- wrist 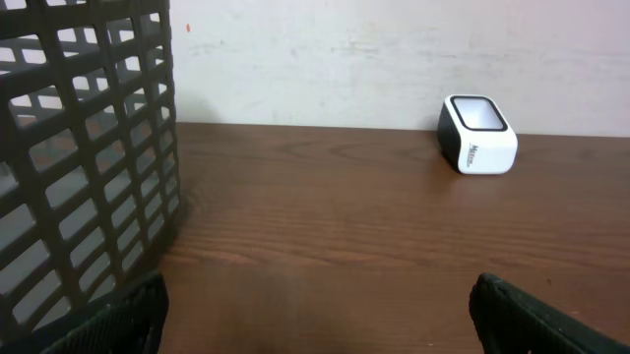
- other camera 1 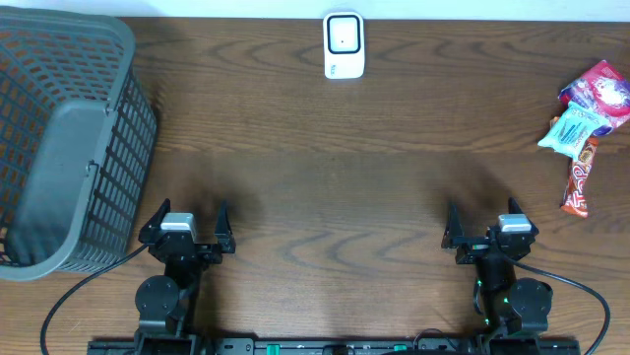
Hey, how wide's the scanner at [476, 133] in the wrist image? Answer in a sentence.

The true width of the scanner at [476, 133] in the wrist image is 11.5 centimetres.

